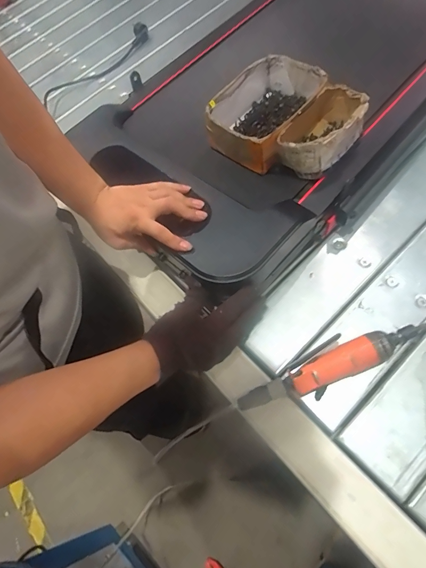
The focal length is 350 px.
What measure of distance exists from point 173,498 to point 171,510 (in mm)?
32

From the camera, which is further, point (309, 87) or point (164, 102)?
point (164, 102)

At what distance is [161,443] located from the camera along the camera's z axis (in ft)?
3.85

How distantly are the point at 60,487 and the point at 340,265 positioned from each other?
1.22m

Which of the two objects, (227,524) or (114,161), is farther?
(227,524)

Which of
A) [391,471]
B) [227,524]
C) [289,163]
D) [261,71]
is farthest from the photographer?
[227,524]

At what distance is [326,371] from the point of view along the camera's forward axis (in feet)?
1.49

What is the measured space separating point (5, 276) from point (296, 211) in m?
0.37

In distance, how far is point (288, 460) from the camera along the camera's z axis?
1.483 feet

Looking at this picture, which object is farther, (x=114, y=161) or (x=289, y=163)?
(x=114, y=161)

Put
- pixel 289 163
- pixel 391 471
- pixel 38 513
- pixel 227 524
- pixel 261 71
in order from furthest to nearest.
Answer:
1. pixel 38 513
2. pixel 227 524
3. pixel 261 71
4. pixel 289 163
5. pixel 391 471

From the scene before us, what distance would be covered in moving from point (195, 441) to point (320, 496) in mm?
785

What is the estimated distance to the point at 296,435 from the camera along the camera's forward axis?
1.514ft

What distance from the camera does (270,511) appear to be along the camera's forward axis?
3.511ft

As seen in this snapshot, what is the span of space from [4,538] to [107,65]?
58.81 inches

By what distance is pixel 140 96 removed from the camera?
72.1 cm

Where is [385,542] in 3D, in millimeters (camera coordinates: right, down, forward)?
(196, 293, 398)

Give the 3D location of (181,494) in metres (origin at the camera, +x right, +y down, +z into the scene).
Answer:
(-0.103, 0.687, 1.160)

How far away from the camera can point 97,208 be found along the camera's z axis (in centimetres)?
48.4

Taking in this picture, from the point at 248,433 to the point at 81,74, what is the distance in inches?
46.68

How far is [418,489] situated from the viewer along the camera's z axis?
0.41m

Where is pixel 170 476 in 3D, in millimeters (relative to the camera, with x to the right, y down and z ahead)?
(-136, 613, 1130)

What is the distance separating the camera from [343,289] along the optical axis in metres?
0.53
